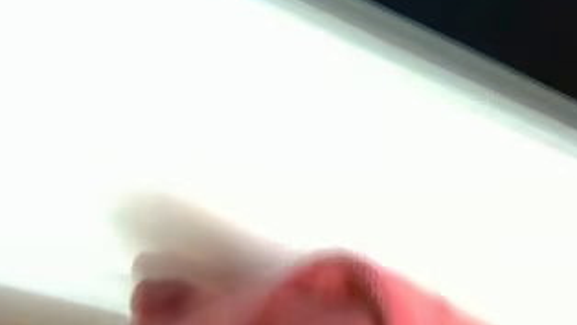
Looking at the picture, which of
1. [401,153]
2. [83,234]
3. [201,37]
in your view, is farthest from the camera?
[83,234]

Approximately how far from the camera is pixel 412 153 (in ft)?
1.608

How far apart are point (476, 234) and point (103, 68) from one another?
0.347 meters

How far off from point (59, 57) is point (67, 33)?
0.023 metres

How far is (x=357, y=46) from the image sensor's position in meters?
0.453

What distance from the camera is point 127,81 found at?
470mm

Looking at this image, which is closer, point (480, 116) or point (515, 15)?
point (480, 116)

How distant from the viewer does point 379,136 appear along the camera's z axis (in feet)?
1.581

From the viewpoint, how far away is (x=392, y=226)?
0.544 meters

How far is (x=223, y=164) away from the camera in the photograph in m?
0.512

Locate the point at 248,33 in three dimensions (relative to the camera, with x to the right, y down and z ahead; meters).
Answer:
(-0.025, -0.090, 0.434)

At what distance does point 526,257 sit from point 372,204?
0.563 feet

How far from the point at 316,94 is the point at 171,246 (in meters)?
0.223

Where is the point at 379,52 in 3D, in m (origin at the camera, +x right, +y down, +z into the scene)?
(0.071, -0.084, 0.456)

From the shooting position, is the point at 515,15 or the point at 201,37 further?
the point at 515,15

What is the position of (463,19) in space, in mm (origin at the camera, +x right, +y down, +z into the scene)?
(256, -209, 848)

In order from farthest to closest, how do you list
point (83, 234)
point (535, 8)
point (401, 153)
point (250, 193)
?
point (535, 8), point (83, 234), point (250, 193), point (401, 153)

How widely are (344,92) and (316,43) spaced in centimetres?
4.6

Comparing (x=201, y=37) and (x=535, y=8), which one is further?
(x=535, y=8)

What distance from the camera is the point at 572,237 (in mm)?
536

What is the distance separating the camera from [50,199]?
550mm

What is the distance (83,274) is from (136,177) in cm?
15.4

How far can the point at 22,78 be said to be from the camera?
0.473m
